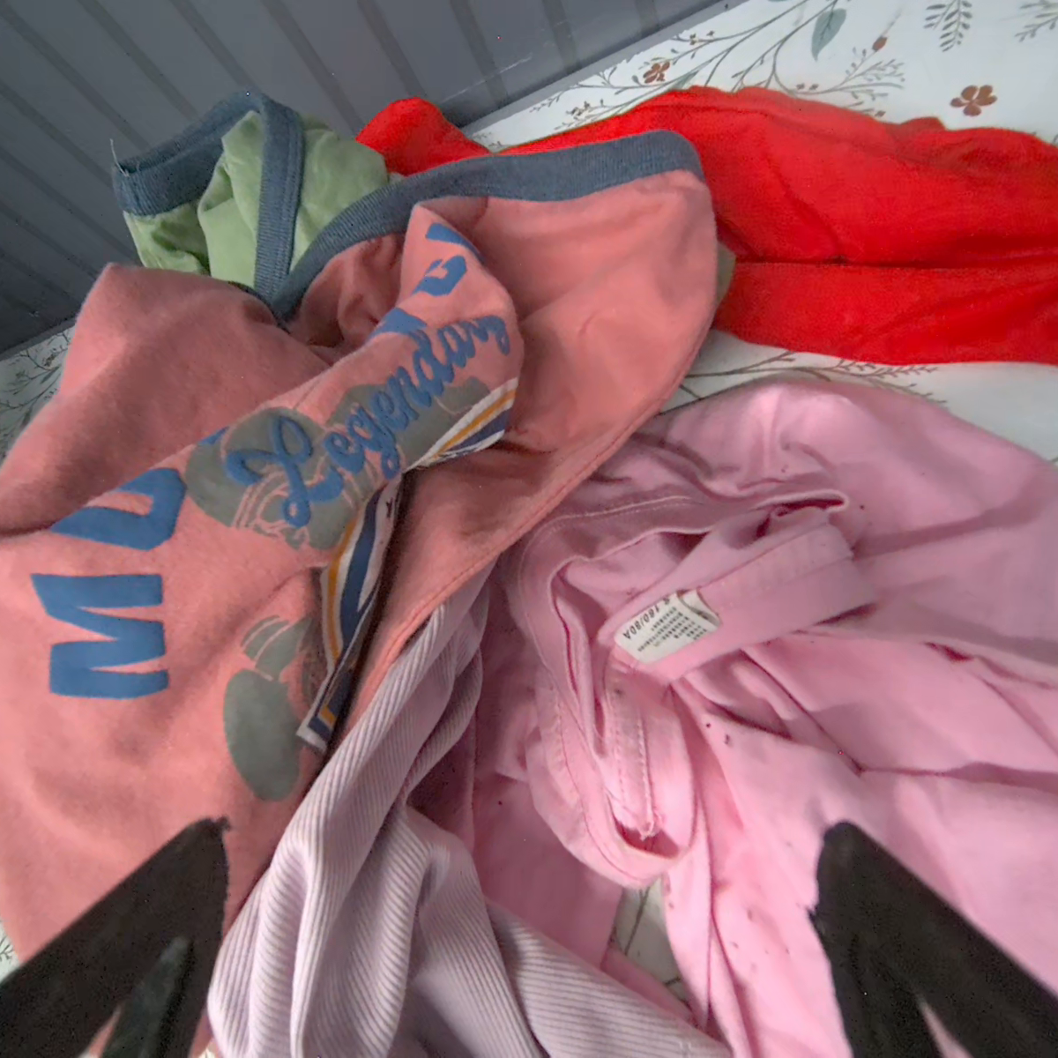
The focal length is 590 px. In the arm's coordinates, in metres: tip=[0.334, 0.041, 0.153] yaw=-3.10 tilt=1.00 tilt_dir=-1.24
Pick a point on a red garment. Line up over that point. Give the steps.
Red garment: at (921, 244)
Going straight down, the gripper lands at: (668, 844)
Offset right in the image ≈ 0.120 m
Offset up in the image ≈ 0.188 m
Image right, in the arm's axes = (cos(yaw), sin(yaw)) = (cos(-3.10), sin(-3.10)) = (-0.999, -0.042)
Image up, in the arm's axes = (-sin(yaw), cos(yaw)) = (0.042, -0.999)
Move = offset right × image right + offset up × image up = 0.120 × (-0.999, -0.042) + 0.188 × (0.042, -0.999) = (-0.112, -0.193) m
Target = tip + move = (0.334, 0.041) + (-0.112, -0.193) = (0.222, -0.152) m
Length of the move = √((-0.112)² + (-0.193)²) = 0.223 m
Lined up before the move (within 0.02 m)? 0.223 ≥ 0.02, so no
